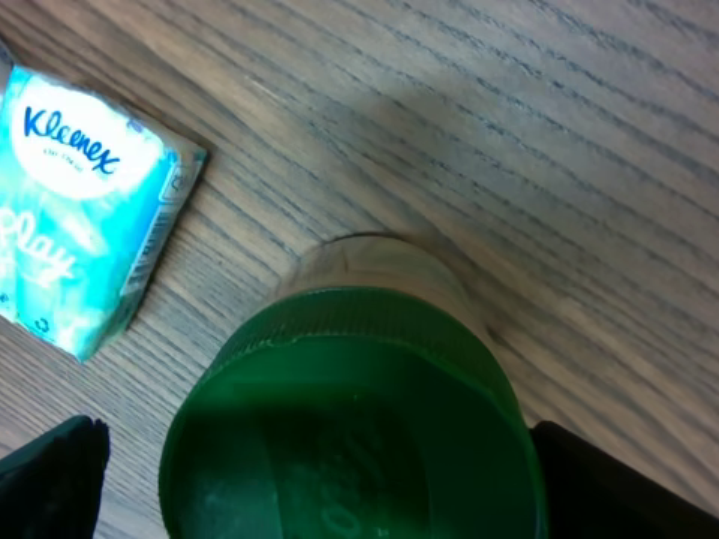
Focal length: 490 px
1. Suppose you skip the teal tissue pack at (92, 171) except when it is nearer the camera than the green-lidded jar at (348, 436). Do you skip the teal tissue pack at (92, 171)? Return JSON.
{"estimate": "yes"}
2. If the gripper pushed the teal tissue pack at (92, 171) sideways away from itself, which way would the teal tissue pack at (92, 171) slide, left or right, from the camera's view? Return JSON.
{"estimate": "left"}
3. Would nudging the teal tissue pack at (92, 171) rightward in the camera's view give it more room from the green-lidded jar at (348, 436)? Return JSON.
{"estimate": "no"}
